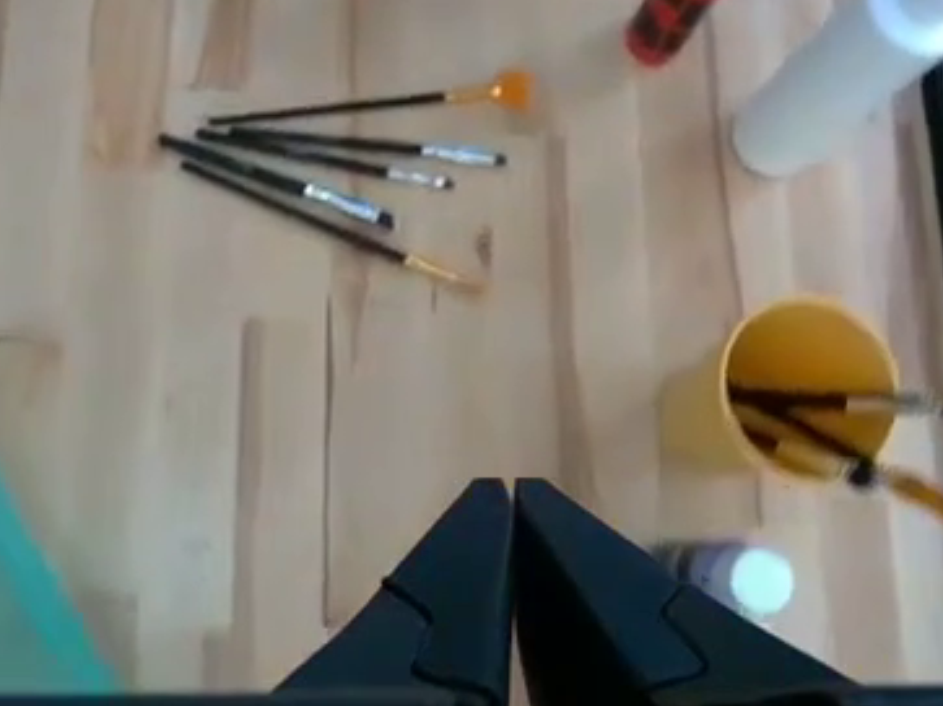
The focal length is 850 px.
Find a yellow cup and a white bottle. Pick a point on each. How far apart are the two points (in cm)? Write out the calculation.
Yellow cup: at (801, 346), depth ≈ 39.0 cm
White bottle: at (894, 35), depth ≈ 36.0 cm
Offset across the image ≈ 13.6 cm
Depth offset = 39.0 - 36.0 = 3.0 cm
Distance = √(offset across the image² + depth offset²) = √(13.6² + 3.0²) = 13.9 cm
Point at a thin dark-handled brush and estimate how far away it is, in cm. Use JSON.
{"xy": [357, 206], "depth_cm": 45.2}
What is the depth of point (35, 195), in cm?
43.5
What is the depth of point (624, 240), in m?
0.472
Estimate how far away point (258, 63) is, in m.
0.465
